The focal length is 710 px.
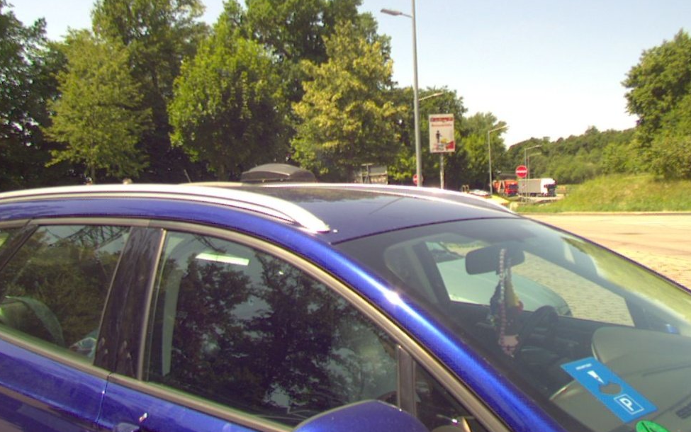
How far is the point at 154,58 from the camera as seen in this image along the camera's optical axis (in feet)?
149

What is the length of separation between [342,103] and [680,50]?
3186 centimetres

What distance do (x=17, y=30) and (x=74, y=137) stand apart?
44.2 feet

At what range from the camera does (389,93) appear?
2433 cm

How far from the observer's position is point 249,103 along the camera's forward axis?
34.5 m

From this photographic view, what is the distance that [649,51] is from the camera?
5109 centimetres

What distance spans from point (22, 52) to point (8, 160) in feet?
25.6

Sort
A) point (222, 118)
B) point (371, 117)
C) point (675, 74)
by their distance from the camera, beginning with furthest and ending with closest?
point (675, 74) → point (222, 118) → point (371, 117)

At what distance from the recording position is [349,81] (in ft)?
77.7

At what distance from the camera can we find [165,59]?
5244 centimetres

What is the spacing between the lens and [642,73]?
163ft

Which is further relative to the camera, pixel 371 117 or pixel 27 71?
pixel 27 71

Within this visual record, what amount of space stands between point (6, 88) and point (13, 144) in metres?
2.99

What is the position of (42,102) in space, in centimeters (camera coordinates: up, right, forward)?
(625, -1718, 3892)

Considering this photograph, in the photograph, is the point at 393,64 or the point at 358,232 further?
the point at 393,64

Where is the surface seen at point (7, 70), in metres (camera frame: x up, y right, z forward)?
(7.98, -19.08, 38.58)

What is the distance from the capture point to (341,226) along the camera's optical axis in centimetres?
257

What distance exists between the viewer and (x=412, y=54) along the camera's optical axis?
27.1 m

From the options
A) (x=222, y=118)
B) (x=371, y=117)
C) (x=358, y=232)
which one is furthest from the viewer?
(x=222, y=118)

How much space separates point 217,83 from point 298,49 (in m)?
37.6

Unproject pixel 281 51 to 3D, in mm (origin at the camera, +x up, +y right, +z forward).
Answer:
(16538, -6707, 71907)

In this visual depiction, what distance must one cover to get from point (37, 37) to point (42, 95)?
5.64m

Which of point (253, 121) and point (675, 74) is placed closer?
point (253, 121)
